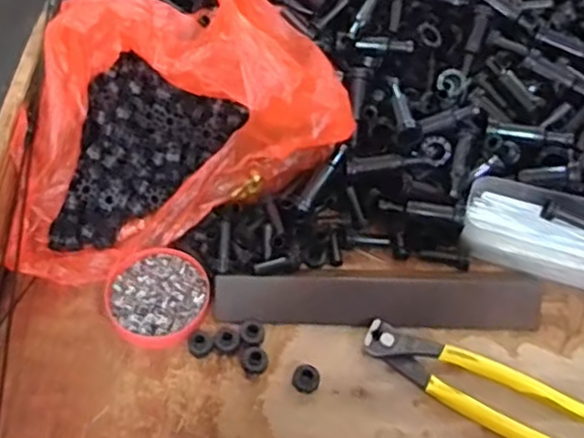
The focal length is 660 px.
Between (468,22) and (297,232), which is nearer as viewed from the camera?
(297,232)

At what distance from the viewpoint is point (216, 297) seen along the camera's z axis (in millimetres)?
519

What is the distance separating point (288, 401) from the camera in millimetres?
487

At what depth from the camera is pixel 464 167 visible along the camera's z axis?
1.908ft

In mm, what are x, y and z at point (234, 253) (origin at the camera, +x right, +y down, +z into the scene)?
(-46, 27, 526)

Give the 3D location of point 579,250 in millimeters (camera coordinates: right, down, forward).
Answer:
(219, 23, 554)

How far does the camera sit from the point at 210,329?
0.51 m

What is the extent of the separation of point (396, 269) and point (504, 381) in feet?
0.39

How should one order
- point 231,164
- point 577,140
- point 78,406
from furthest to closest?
1. point 577,140
2. point 231,164
3. point 78,406

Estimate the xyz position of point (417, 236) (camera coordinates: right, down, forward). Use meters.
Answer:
(0.098, 0.014, 0.558)

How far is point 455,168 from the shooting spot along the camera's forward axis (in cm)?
57.8

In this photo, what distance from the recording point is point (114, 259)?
53.9 cm

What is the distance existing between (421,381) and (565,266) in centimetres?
14.6

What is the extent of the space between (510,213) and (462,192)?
45 mm

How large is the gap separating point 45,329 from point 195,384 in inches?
5.09

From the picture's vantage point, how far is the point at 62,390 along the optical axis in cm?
47.7

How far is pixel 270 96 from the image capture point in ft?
1.55

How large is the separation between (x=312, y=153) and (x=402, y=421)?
22.1 cm

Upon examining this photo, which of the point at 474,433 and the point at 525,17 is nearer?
the point at 474,433

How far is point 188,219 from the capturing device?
0.54 meters

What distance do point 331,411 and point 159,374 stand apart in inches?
5.01

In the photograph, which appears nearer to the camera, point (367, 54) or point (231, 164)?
point (231, 164)

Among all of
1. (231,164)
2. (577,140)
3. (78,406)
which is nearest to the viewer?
(78,406)
